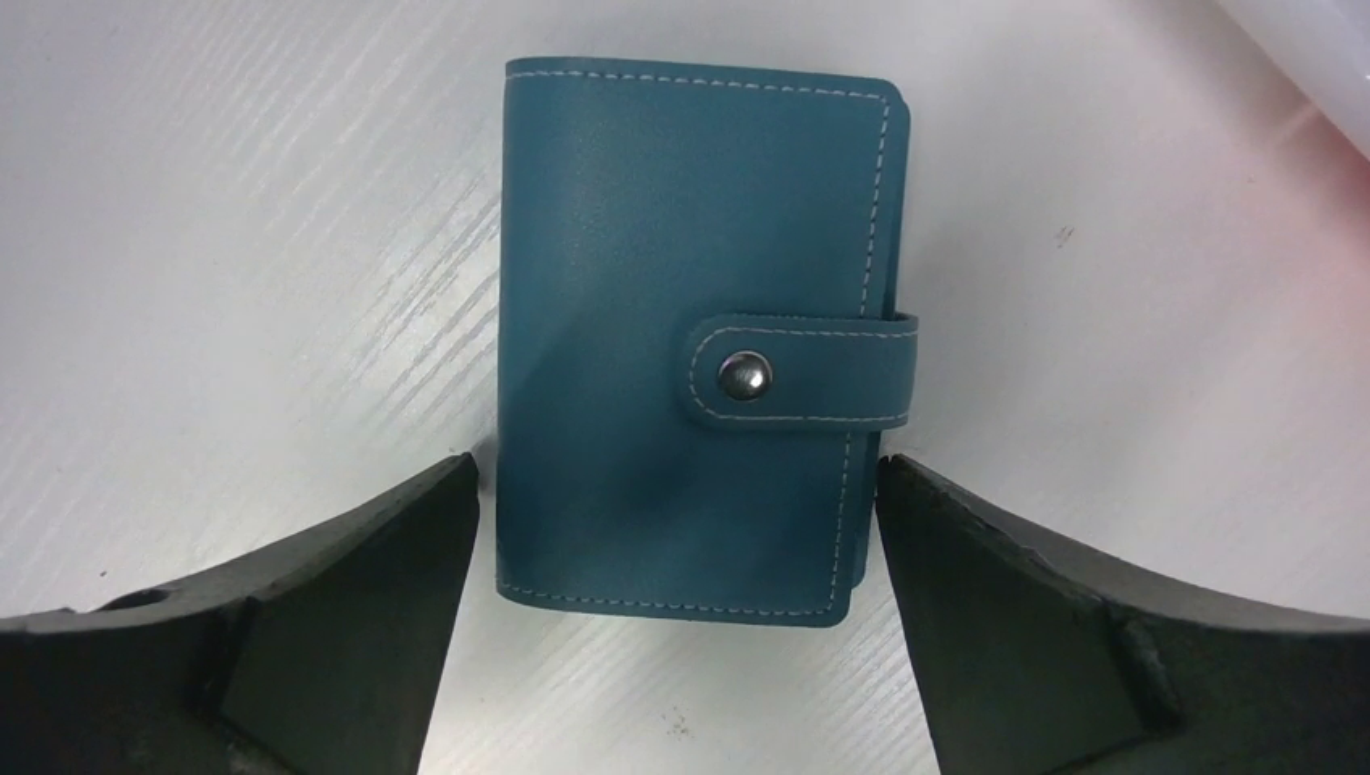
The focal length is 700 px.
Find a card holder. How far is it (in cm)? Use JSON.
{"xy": [711, 343], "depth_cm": 12.1}
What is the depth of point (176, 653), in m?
0.06
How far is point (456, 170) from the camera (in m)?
0.14
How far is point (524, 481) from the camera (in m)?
0.13
